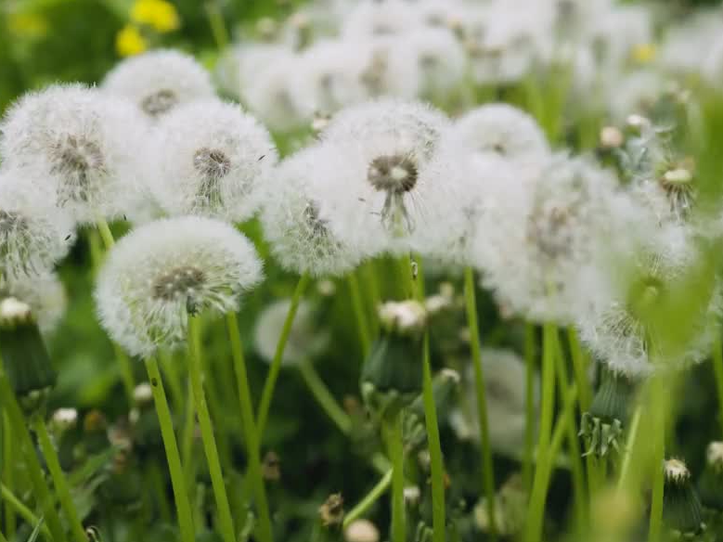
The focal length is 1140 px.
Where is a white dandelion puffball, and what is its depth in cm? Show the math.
Pixel: (548, 234)
Edge pixels: (506, 306), (590, 160)
Size in the image = √((590 - 506)² + (306 - 160)²) = 168 px
Real size ≈ 4.2 cm
Distance = focal length · real size / size in the image = 1140 · 4.2 / 168 = 28.5 cm
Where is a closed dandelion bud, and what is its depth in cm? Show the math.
Pixel: (22, 349)
Edge pixels: (6, 298), (38, 397)
Size in the image = √((38 - 6)² + (397 - 298)²) = 104 px
Real size ≈ 2.8 cm
Distance = focal length · real size / size in the image = 1140 · 2.8 / 104 = 30.7 cm
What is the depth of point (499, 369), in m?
0.448
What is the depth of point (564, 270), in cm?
28.2
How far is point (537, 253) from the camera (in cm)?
28.4
